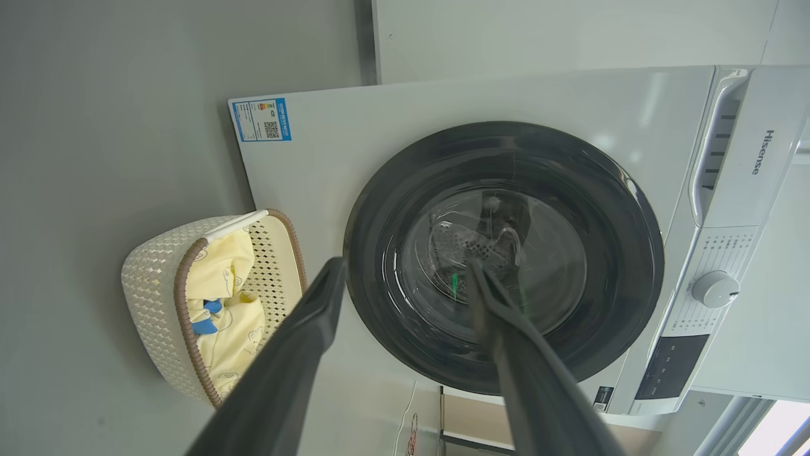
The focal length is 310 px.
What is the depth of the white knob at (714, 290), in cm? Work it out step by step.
True size: about 5.3 cm
Endpoints: (705, 305), (726, 274)
Size in the image = sqrt((726 - 705)^2 + (305 - 274)^2) = 37 px
Depth = focal length * true size / size in the image = 310 * 5.3 / 37 = 44.4 cm
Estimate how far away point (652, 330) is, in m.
0.485
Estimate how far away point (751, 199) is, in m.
0.381
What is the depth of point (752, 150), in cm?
36.0
